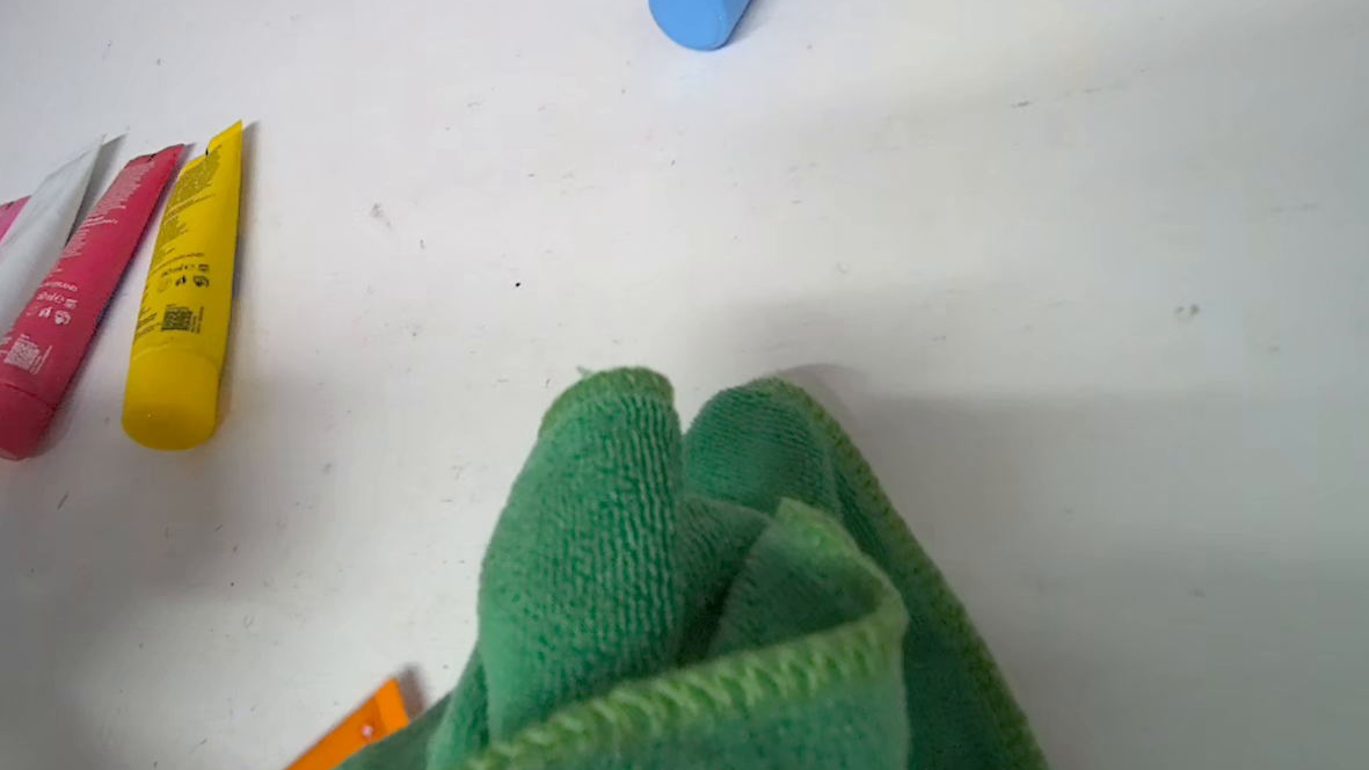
Can I get the width of the yellow tube located at column 169, row 419?
A) 3 centimeters
B) 5 centimeters
Answer: A)
Guess how far the yellow tube located at column 169, row 419 is from the lens.
A) 36 centimeters
B) 25 centimeters
Answer: B)
